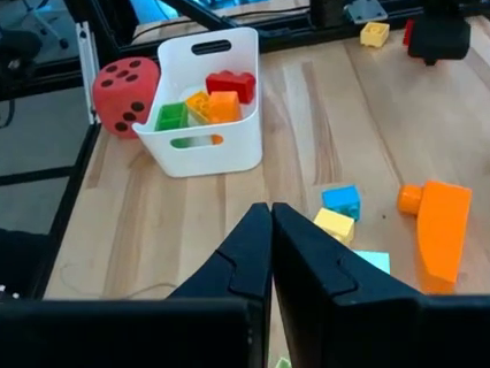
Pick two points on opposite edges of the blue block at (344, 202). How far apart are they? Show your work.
Actual size ≈ 3.3 cm
Endpoints: (322, 202), (359, 202)
Apparent size = 359 − 322 = 37 px
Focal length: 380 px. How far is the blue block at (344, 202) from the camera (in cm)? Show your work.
Depth = focal length × actual size / apparent size = 380 × 3.3 / 37 = 33.9 cm
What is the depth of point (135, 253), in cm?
38.6
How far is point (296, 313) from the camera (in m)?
0.083
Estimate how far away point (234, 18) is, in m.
0.687
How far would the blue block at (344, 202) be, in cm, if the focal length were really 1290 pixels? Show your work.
Depth = focal length × actual size / apparent size = 1290 × 3.3 / 37 = 115.1 cm
